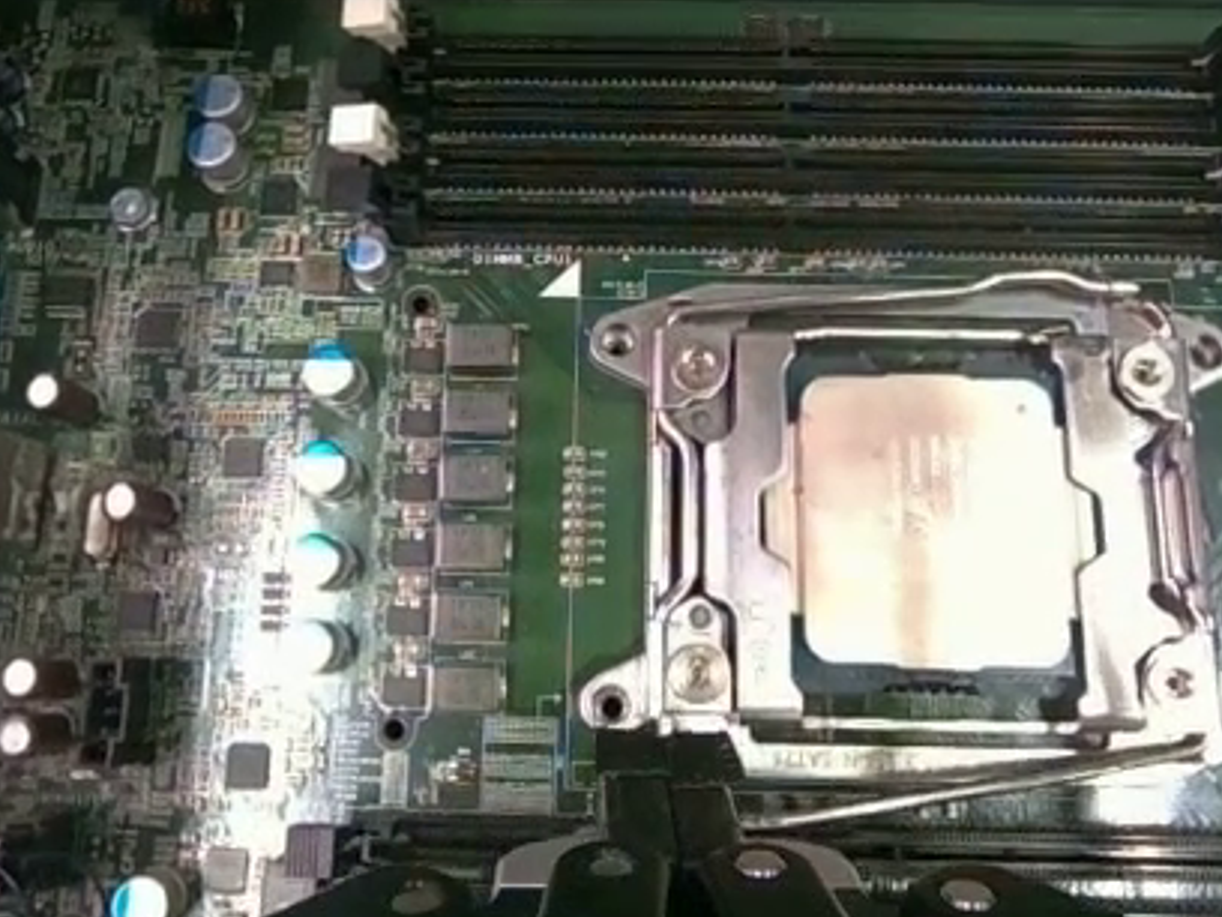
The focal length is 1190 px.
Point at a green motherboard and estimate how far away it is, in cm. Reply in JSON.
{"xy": [241, 349], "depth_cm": 19.5}
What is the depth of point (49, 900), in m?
0.173
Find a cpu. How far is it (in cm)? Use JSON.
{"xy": [938, 510], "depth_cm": 17.8}
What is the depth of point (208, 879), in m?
0.173
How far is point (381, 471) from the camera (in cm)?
18.9
